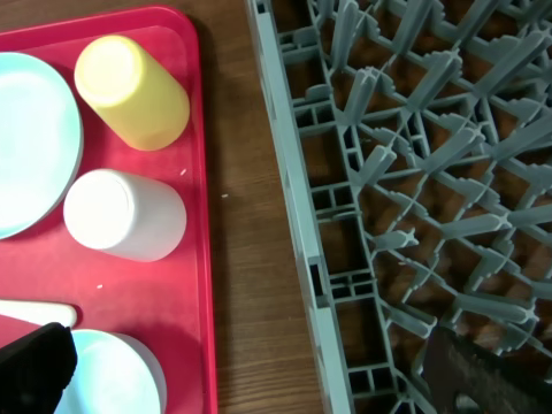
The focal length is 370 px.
Figure out the length of the yellow cup. Reply in plain English. It's 100 millimetres long.
How far from the camera would you say the yellow cup is? Reply in plain English. Roughly 265 millimetres from the viewpoint.
will need to grip the yellow cup, how wide is it
Reply in plain English. I'd estimate 60 millimetres.
